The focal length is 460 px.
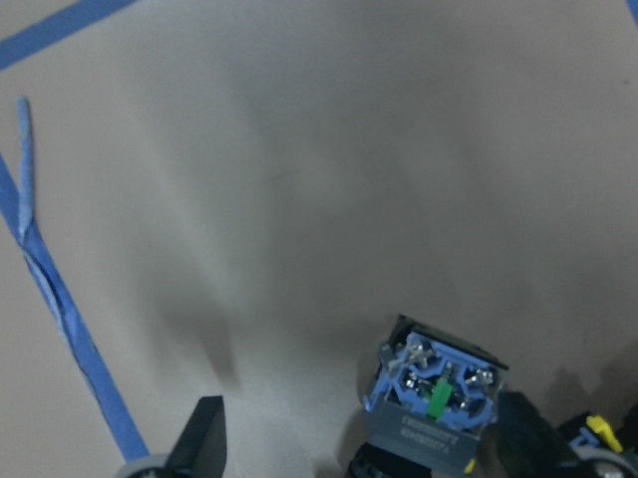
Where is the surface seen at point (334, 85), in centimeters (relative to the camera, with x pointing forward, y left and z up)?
(17.0, -0.5, 5.7)

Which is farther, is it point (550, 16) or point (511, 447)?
point (550, 16)

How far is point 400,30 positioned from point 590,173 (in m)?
0.087

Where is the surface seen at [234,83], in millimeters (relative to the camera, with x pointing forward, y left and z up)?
(171, 32, 58)

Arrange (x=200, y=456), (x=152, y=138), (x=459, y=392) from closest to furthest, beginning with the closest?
(x=200, y=456) < (x=459, y=392) < (x=152, y=138)

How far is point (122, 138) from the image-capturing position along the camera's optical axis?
0.567 feet

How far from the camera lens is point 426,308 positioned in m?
0.172

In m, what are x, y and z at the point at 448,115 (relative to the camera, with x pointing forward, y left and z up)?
(0.169, -0.046, 0.046)

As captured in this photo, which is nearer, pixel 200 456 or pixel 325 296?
pixel 200 456

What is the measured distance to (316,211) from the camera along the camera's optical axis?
17.2 cm

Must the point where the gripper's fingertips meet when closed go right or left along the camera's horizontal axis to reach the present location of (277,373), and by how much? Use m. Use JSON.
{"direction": "left", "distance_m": 0.029}

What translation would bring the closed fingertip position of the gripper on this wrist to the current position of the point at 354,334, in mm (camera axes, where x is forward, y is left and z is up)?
(13, 0, 22)

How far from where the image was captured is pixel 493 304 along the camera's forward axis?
172 millimetres

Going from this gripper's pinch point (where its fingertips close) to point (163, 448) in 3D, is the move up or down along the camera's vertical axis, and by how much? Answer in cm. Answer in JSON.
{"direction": "down", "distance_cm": 2.3}

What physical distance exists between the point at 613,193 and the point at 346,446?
13.7cm

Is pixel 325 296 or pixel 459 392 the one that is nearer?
pixel 459 392

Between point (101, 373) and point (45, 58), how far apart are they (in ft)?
0.397

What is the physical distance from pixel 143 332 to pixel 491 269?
0.437ft

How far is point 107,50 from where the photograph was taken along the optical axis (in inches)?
6.75

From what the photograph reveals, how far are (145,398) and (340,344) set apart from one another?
0.255ft

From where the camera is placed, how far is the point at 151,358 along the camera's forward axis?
176mm

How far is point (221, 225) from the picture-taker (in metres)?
0.173

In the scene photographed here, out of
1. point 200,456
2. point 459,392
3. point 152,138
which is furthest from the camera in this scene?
point 152,138

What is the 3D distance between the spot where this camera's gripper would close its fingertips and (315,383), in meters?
0.021

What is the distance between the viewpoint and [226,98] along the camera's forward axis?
0.171 m

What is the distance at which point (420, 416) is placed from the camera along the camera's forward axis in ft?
0.494

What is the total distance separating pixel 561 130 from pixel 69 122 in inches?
7.18
